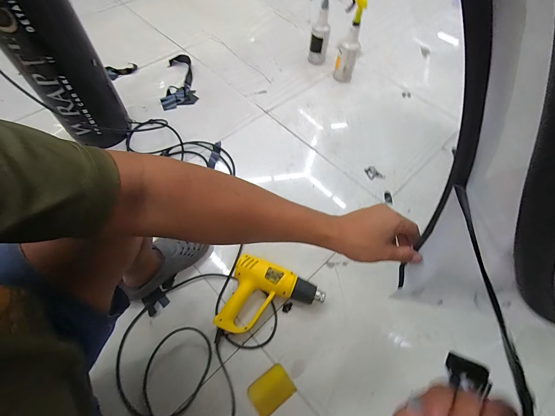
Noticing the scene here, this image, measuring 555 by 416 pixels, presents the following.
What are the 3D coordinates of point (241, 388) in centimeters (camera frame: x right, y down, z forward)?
(-8.7, 43.5, 66.7)

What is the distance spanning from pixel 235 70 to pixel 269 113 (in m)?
0.332

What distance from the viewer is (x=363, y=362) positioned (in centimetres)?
69.2

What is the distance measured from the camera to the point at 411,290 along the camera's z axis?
0.412m

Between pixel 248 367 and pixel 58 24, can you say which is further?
pixel 58 24

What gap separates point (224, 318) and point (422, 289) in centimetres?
48.9

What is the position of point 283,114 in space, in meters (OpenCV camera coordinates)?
(0.026, -0.392, 1.165)

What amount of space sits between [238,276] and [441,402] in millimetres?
578

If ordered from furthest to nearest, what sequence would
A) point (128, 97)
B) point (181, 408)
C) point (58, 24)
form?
point (128, 97) → point (58, 24) → point (181, 408)

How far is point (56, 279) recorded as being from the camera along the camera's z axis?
1.207ft

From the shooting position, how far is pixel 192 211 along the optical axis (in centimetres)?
30.1

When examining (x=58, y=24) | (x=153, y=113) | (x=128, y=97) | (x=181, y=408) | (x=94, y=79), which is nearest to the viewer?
(x=181, y=408)

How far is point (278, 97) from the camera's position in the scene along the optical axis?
1.217m

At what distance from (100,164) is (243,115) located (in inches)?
39.32

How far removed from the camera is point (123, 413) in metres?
0.629

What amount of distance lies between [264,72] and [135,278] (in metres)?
1.053

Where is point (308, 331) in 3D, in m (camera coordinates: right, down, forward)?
(0.084, 0.331, 0.745)

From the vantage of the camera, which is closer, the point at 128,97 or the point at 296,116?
the point at 296,116

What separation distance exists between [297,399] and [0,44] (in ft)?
3.862

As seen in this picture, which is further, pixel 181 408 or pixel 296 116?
pixel 296 116

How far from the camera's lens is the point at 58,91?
83.1 centimetres

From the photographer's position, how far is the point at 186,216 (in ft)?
0.990

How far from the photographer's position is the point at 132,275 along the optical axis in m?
0.652
